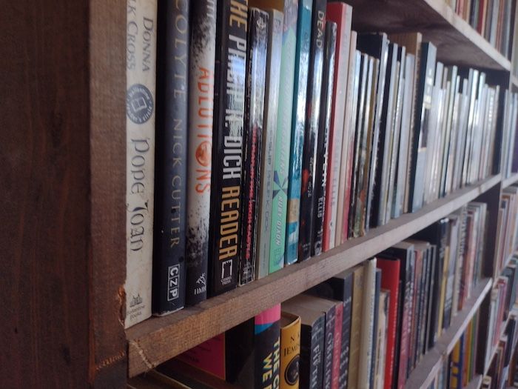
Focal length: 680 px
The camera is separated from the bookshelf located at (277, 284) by 30.5 in.
